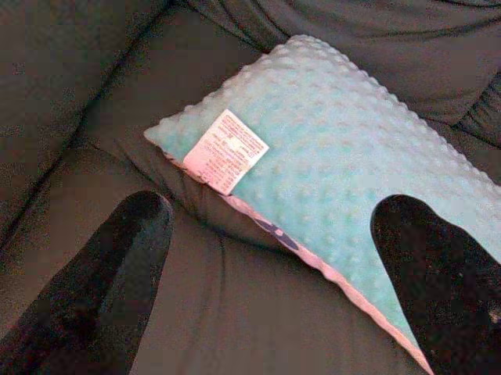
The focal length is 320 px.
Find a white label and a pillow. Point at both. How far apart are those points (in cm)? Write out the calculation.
White label: at (228, 150), depth ≈ 26.0 cm
Pillow: at (350, 148), depth ≈ 27.4 cm
Difference in the image plane ≈ 10.4 cm
Depth difference = 27.4 - 26.0 = 1.4 cm
Straight-line distance = √(difference in the image plane² + depth difference²) = √(10.4² + 1.4²) = 10.5 cm
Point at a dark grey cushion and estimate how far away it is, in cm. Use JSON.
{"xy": [61, 46], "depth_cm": 22.7}
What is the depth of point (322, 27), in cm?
40.8
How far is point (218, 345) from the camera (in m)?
0.257
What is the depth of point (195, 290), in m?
0.267
